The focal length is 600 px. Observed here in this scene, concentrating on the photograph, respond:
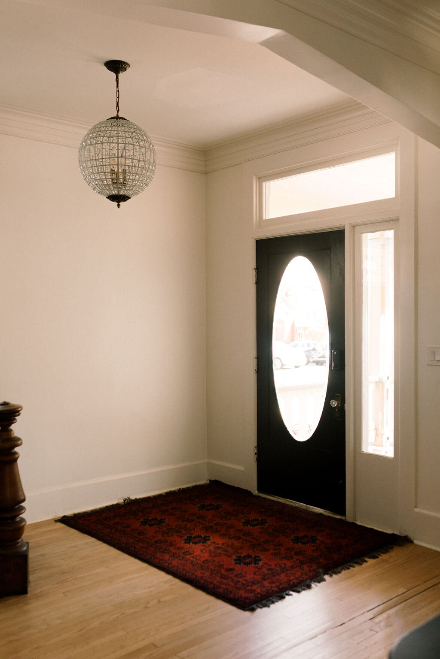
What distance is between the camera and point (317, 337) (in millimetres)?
4535

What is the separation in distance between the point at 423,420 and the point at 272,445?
4.57 feet

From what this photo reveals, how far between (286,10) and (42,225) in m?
2.65

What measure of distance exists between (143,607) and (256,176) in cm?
335

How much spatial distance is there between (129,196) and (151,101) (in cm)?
103

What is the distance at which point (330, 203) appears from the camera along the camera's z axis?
442cm

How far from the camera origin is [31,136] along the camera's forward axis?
434 centimetres

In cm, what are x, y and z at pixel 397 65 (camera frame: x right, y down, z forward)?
(82, -122, 279)

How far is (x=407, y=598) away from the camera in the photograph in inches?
121

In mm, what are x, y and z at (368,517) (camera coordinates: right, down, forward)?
(1024, 1304, 4168)

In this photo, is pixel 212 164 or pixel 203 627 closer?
pixel 203 627

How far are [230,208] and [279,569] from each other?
9.81ft

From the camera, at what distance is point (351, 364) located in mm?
4242

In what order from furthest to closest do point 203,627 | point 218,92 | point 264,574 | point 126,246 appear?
point 126,246, point 218,92, point 264,574, point 203,627

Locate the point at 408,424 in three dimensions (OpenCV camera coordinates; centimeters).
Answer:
(122, 62, 388)

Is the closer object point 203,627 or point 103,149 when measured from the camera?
point 203,627

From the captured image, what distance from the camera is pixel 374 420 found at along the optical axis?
4176 mm

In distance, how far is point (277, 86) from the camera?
3.86 m

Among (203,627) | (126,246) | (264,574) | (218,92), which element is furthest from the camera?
(126,246)

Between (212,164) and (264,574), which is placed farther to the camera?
(212,164)

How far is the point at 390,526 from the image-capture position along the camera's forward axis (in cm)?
403

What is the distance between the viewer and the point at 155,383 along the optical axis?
200 inches

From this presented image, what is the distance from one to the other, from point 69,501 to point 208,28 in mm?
3499
